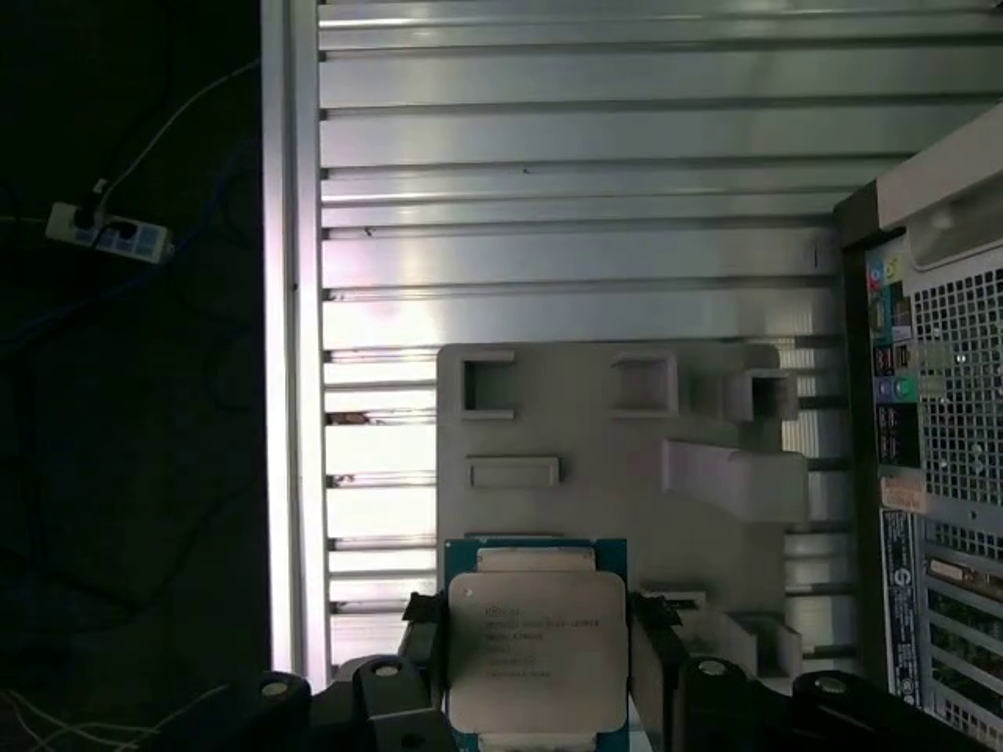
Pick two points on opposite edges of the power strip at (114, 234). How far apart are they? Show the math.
True span ≈ 24.5 cm
Endpoints: (49, 219), (171, 248)
Span in the image = √((171 − 49)² + (248 − 219)²) = 125 px
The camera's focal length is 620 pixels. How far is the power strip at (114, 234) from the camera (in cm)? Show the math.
Depth = focal length × true span ÷ span in the image = 620 × 24.5 ÷ 125 = 121.5 cm
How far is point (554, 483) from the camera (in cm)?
37.5
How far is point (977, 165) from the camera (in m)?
0.28
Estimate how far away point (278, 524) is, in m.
0.39
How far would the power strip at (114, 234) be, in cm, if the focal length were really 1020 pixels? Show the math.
Depth = focal length × true span ÷ span in the image = 1020 × 24.5 ÷ 125 = 199.9 cm
